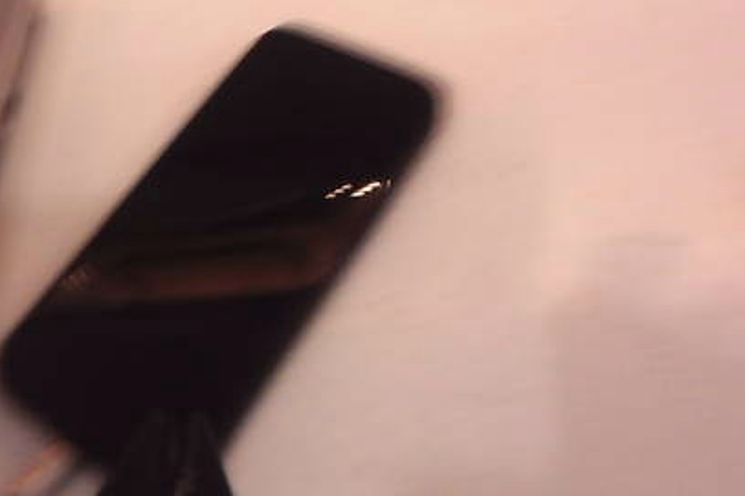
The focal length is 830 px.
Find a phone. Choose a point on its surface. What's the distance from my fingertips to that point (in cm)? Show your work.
Where the fingertips would meet: at (180, 451), depth ≈ 9.6 cm
Phone: at (180, 304), depth ≈ 26.1 cm
Ahead = object depth - fingertip depth = 26.1 - 9.6 = 16.5 cm
Right of the fingertips ≈ -1.5 cm
Down from the fingertips ≈ 1.9 cm
Straight-line distance = √(ahead² + right² + down²) = √(16.5² + (-1.5)² + 1.9²) = 16.7 cm
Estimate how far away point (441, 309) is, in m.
0.257
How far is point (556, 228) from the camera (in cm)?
26.6
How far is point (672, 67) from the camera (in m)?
0.296
